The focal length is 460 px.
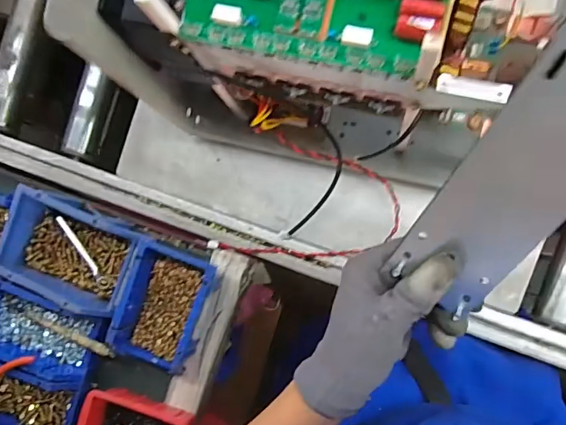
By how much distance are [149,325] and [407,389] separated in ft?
1.178

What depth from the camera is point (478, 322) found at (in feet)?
1.892

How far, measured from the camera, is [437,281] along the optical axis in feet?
0.883

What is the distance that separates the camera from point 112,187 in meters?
0.705

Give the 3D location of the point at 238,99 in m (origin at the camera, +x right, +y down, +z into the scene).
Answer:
(-0.054, -0.135, 0.594)

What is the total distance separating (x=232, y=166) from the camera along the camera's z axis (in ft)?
2.199

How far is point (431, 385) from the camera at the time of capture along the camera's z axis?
0.435 m

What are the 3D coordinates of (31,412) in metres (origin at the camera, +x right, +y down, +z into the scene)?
(-0.353, 0.285, 0.625)

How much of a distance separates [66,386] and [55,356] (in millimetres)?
48

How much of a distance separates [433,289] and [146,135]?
0.544 meters

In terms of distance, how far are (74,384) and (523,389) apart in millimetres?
579

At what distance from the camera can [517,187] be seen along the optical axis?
0.256 metres

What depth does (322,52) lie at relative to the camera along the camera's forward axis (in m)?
0.397

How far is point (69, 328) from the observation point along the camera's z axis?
62.5 cm

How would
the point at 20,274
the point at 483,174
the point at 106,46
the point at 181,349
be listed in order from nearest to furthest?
the point at 483,174, the point at 106,46, the point at 181,349, the point at 20,274

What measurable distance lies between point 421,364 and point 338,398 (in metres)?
0.200

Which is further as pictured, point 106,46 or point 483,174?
point 106,46

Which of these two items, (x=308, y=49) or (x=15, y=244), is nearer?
(x=308, y=49)

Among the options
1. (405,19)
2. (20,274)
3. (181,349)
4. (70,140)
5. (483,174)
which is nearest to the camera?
(483,174)

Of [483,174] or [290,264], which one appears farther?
[290,264]

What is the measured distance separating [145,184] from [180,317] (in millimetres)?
210

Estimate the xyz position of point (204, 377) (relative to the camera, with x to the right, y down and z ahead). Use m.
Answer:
(-0.108, 0.232, 0.615)

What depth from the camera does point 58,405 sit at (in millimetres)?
623
